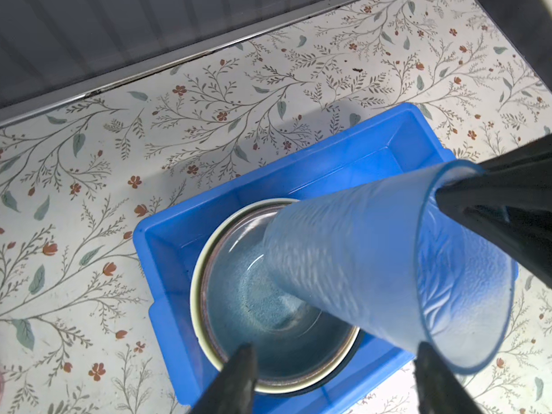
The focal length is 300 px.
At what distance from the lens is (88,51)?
48.3 centimetres

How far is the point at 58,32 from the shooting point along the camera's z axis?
1.454 feet

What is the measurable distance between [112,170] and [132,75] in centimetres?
15.5

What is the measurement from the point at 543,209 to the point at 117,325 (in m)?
0.44

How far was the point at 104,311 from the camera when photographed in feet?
1.35

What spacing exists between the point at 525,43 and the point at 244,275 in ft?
2.37

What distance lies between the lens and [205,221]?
38.1 cm

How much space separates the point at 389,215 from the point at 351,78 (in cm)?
44.1

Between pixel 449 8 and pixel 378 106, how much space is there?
0.28 m

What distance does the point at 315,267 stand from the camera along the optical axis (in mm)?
165

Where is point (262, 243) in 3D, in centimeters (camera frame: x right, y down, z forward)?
(-1.1, 3.4, 31.9)

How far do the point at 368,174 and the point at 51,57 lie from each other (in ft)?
1.53

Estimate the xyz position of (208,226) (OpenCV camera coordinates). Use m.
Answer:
(-0.079, 0.022, 0.398)

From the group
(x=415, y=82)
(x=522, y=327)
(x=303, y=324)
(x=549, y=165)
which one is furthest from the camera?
(x=415, y=82)

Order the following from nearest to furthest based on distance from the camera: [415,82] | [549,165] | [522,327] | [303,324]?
[549,165] < [303,324] < [522,327] < [415,82]

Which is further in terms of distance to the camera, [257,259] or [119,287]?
[119,287]

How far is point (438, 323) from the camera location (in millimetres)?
140

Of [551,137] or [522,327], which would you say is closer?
[551,137]

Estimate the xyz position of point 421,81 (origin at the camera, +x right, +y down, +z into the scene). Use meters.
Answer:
(0.261, -0.210, 0.492)

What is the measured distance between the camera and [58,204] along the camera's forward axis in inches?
17.59

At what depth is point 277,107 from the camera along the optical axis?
481 mm

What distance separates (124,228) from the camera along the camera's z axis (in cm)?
43.7

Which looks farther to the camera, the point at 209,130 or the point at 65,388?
the point at 209,130
